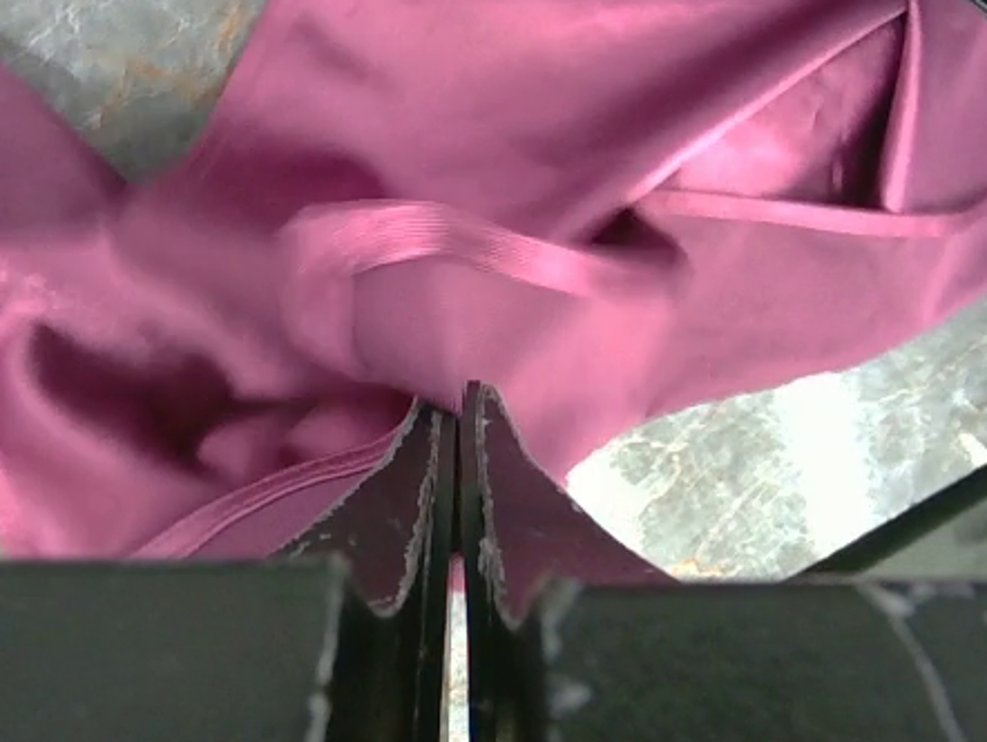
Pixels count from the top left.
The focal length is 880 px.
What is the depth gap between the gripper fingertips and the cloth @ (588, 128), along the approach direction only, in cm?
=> 14.4
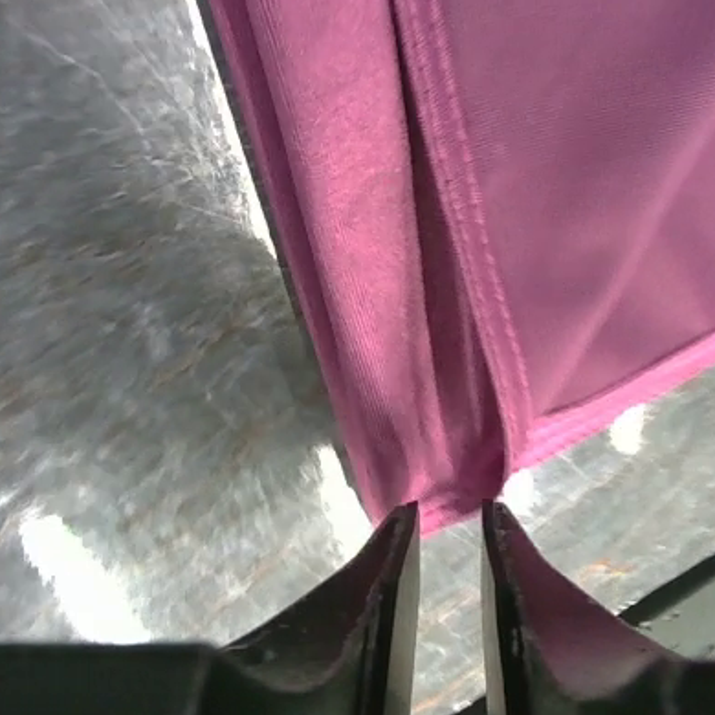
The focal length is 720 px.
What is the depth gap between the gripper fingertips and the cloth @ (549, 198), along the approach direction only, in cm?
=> 4.3
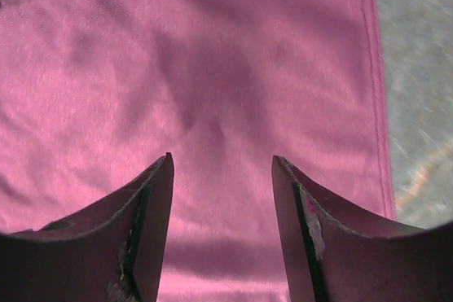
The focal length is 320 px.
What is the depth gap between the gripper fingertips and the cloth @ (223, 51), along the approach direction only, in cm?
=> 5.0
